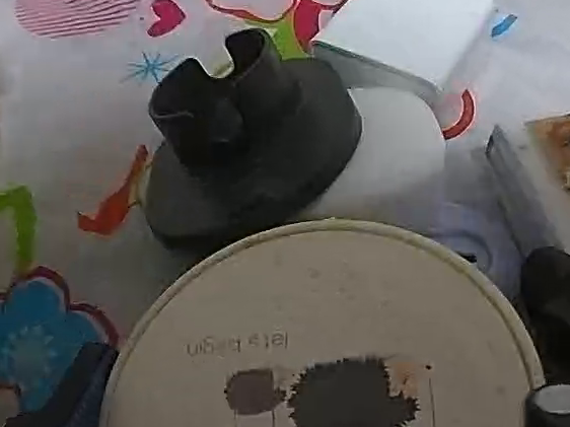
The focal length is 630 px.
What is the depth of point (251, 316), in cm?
10.4
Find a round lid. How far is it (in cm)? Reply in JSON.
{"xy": [335, 375], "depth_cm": 9.5}
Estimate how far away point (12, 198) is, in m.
0.164
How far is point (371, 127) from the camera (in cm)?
14.2
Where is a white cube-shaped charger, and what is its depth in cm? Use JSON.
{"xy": [413, 32], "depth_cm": 16.4}
